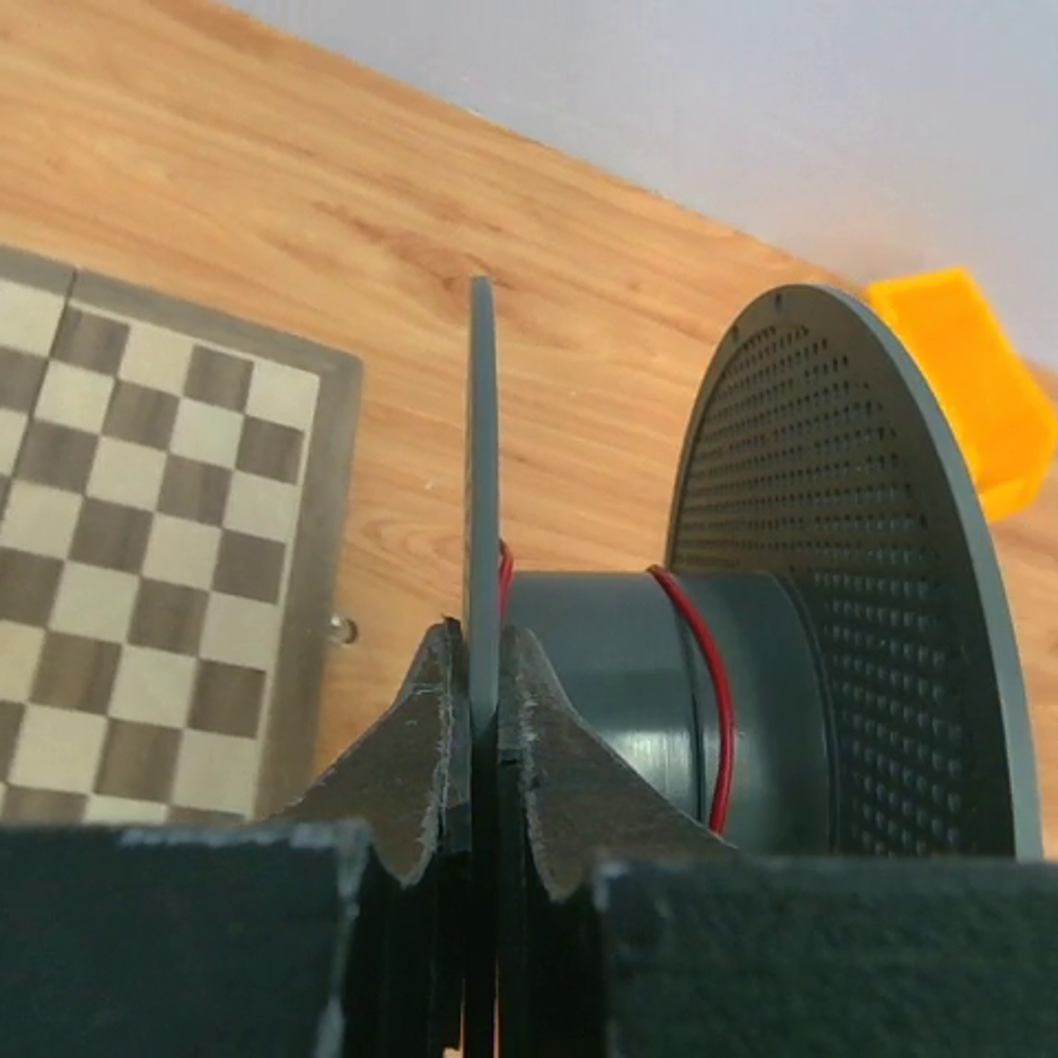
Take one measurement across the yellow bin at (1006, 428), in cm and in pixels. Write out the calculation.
Real span ≈ 18.2 cm
Edge pixels: (916, 275), (1036, 491)
Span in pixels = sqrt((1036 - 916)^2 + (491 - 275)^2) = 247 px
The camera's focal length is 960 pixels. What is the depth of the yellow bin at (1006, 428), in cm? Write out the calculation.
Depth = focal length * real span / span in pixels = 960 * 18.2 / 247 = 70.7 cm
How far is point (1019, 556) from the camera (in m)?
0.73
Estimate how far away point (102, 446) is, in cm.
41.8
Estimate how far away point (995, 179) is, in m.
0.68
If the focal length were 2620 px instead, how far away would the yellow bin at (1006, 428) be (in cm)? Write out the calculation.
Depth = focal length * real span / span in pixels = 2620 * 18.2 / 247 = 193.1 cm
